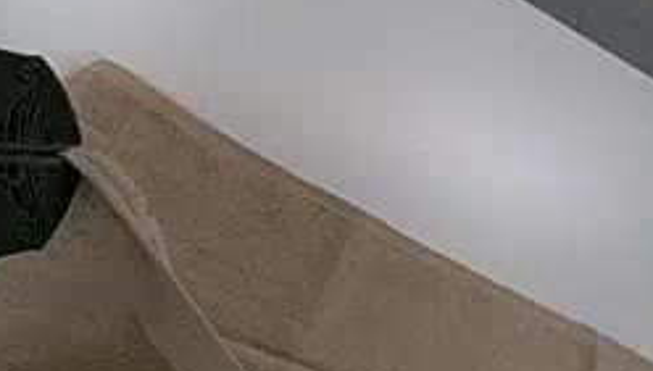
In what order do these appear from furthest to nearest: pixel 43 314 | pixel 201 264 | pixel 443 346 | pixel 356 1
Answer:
1. pixel 356 1
2. pixel 443 346
3. pixel 201 264
4. pixel 43 314

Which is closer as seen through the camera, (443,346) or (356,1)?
(443,346)

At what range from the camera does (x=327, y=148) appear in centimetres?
36.9

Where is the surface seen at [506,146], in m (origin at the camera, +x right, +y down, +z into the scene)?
(0.131, -0.030, 0.433)

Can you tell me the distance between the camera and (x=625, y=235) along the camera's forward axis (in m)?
0.46

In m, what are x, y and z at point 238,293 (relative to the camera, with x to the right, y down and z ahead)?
(-0.049, 0.058, 0.310)

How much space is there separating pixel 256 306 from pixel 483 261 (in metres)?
0.17

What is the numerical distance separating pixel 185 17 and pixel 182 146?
0.09 meters

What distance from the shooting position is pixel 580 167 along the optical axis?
458mm

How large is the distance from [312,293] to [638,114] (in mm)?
347

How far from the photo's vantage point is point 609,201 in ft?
1.51

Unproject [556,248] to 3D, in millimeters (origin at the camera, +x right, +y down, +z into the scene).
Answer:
(162, 44, 425)

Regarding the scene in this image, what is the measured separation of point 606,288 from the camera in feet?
1.42

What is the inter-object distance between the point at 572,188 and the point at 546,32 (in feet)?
0.44

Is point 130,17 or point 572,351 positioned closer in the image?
point 130,17

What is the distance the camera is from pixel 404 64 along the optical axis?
415mm

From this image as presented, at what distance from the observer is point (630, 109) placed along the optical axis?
1.652ft

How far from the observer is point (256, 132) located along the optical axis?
351 millimetres

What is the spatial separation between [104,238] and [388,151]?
0.20 meters

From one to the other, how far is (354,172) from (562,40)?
0.24 metres

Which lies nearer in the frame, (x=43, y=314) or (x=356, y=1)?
(x=43, y=314)

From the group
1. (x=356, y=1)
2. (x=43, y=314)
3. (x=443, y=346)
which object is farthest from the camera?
(x=356, y=1)

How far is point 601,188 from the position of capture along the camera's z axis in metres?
0.46
